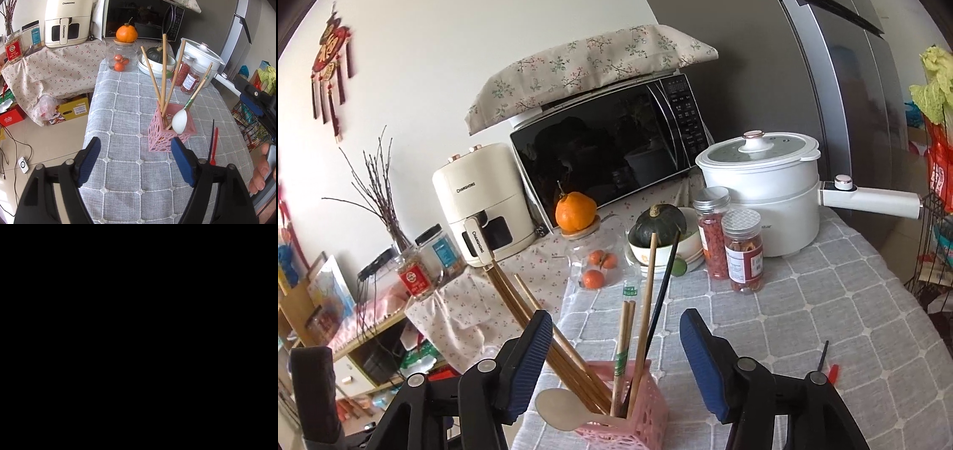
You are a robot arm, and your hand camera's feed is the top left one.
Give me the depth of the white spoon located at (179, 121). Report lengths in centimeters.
15.8 cm
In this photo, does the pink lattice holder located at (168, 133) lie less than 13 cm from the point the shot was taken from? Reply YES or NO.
NO
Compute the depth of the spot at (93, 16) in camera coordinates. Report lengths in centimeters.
37.7 cm
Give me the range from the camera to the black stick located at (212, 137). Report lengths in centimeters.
31.7 cm
